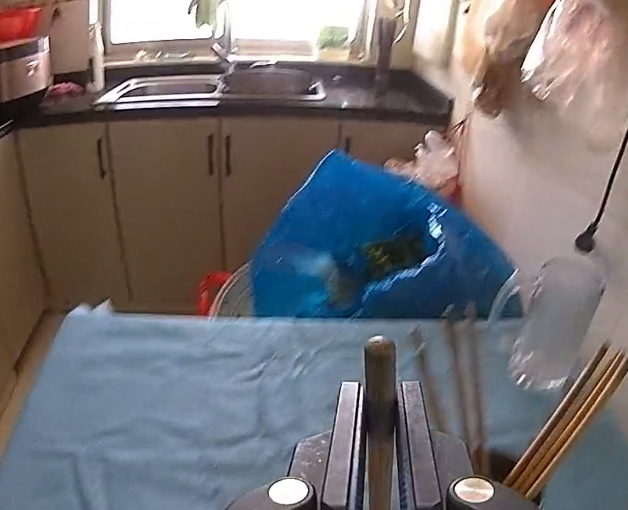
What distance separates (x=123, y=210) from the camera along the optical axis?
155.2 centimetres

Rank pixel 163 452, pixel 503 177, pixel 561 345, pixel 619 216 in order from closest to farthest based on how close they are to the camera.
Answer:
pixel 163 452 → pixel 561 345 → pixel 619 216 → pixel 503 177

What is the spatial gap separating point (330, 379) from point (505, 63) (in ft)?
2.623

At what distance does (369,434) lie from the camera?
0.359 ft

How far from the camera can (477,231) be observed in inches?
33.44

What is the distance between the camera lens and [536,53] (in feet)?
2.063

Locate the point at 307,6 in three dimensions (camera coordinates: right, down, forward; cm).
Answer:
(-5.4, -104.4, 183.7)

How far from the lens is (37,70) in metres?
1.338

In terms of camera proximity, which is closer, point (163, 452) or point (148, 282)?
point (163, 452)

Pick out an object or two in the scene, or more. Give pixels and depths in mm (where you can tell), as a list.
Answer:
- holder cup [514, 473]
- blue-covered table [135, 436]: 458 mm

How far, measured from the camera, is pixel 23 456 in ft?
1.344

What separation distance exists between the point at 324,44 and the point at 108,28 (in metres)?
0.971

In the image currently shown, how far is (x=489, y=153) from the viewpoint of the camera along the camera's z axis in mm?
1143

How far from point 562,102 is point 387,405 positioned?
69.0cm

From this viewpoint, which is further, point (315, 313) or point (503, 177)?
point (503, 177)

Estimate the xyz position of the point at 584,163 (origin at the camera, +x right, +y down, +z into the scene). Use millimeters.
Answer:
(469, -166, 736)

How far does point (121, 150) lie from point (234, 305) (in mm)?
796

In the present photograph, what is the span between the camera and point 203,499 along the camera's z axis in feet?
1.318
